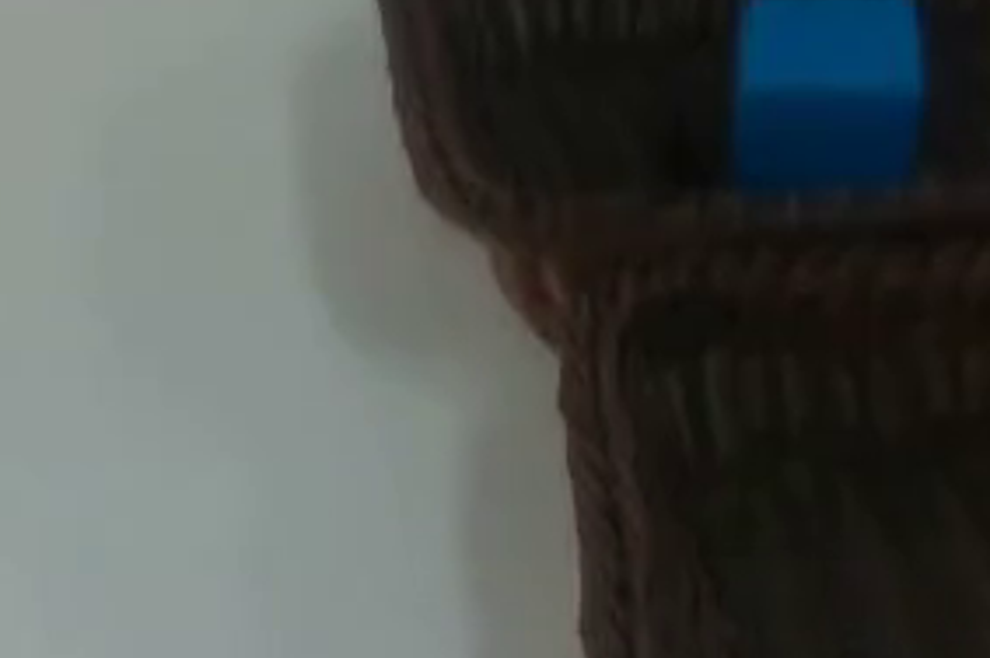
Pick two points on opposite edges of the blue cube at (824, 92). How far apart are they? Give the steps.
True size ≈ 5.0 cm
Endpoints: (736, 92), (921, 92)
Size in pixels = 921 - 736 = 185 px
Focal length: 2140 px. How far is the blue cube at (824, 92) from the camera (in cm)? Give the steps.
Depth = focal length * true size / size in pixels = 2140 * 5.0 / 185 = 57.8 cm
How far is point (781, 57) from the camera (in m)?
0.605
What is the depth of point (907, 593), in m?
0.531
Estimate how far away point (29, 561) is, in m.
0.565
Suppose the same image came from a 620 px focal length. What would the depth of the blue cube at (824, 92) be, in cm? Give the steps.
Depth = focal length * true size / size in pixels = 620 * 5.0 / 185 = 16.8 cm
